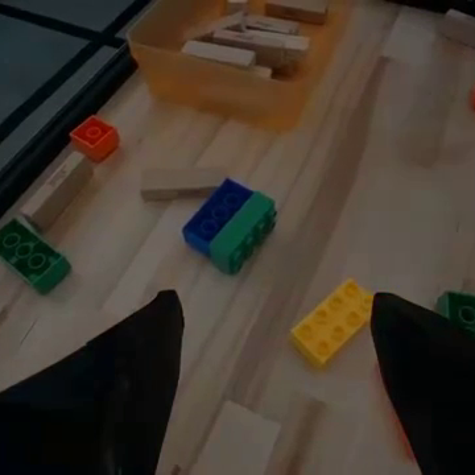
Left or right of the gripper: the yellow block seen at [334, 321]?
Right
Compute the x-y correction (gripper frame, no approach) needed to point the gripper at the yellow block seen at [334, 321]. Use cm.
Right by 5 centimeters and down by 10 centimeters
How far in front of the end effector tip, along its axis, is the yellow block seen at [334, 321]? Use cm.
17 centimeters
